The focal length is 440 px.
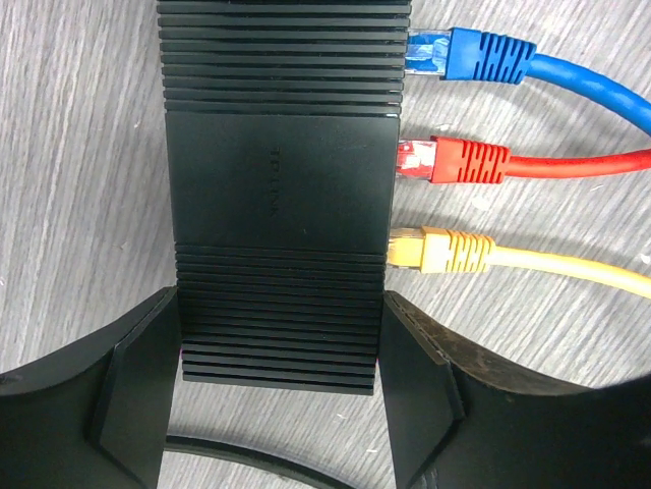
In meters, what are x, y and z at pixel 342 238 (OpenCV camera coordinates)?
(0.004, -0.002, 0.125)

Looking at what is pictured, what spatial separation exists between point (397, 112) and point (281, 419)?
136 mm

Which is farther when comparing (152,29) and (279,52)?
(152,29)

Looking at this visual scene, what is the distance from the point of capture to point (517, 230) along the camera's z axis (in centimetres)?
16.0

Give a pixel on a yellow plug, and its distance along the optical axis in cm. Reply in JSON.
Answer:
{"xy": [449, 250], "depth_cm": 14.0}

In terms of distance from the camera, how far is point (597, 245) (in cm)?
16.2

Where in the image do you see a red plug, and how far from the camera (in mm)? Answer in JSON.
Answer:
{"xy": [458, 162], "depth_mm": 131}

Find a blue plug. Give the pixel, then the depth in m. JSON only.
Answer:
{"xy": [475, 53], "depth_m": 0.120}

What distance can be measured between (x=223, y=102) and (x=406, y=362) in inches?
3.19

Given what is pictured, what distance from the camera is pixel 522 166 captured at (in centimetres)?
13.5

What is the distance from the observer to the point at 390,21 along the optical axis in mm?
108

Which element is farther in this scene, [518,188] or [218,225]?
[518,188]

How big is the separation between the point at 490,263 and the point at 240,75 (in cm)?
9.4

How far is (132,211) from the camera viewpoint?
6.08 inches

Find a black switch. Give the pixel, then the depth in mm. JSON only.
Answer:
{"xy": [281, 195], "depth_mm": 121}

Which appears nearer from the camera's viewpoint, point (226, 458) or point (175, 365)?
point (175, 365)

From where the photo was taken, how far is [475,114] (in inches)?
5.75

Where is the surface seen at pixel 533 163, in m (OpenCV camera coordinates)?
(0.061, -0.024, 0.136)

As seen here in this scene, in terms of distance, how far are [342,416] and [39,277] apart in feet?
0.446

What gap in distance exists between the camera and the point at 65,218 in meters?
0.155

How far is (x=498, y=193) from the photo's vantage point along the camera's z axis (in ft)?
0.509
